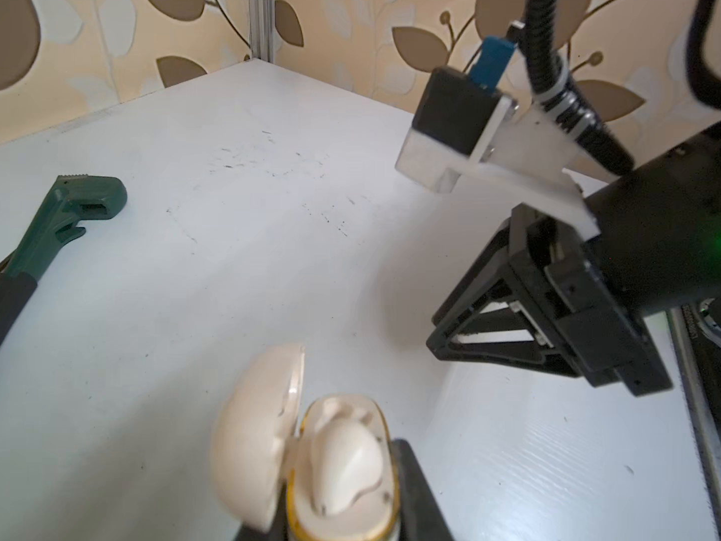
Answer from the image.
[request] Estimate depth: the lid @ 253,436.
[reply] 2.7 inches
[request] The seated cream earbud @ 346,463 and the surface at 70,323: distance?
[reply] 10.6 inches
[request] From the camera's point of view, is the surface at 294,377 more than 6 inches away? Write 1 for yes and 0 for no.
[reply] 0
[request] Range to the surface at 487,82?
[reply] 5.6 inches
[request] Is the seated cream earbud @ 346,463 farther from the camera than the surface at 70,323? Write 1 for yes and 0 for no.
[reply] 0
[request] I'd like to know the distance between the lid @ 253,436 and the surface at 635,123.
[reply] 26.5 inches
